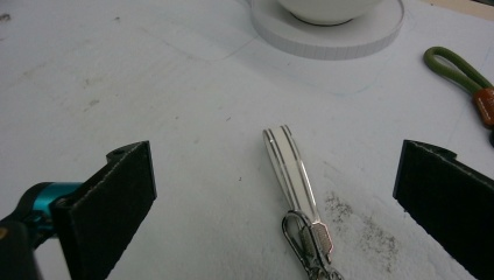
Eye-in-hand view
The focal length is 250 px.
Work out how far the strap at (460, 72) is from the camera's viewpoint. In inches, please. About 9 in from the camera.
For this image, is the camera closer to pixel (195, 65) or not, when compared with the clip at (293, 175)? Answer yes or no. no
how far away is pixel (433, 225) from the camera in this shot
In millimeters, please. Pixel (433, 225) sits about 79 mm away.
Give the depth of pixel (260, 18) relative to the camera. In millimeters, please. Roughly 274 mm from the viewpoint.
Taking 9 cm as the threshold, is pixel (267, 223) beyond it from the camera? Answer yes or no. yes
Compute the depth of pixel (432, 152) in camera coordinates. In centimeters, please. Approximately 8 cm.
